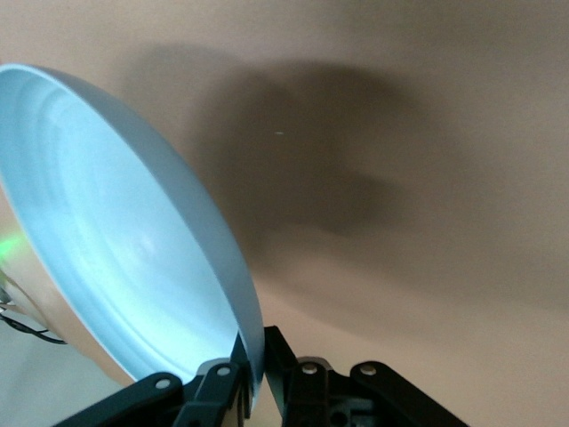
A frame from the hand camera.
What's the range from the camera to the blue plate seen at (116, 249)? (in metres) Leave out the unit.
0.216
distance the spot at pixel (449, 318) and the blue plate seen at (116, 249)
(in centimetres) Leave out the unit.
22.0
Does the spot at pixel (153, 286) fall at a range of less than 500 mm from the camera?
yep
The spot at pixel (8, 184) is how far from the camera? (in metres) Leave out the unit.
0.191
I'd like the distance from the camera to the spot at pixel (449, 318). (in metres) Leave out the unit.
0.224
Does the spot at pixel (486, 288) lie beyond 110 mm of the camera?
yep
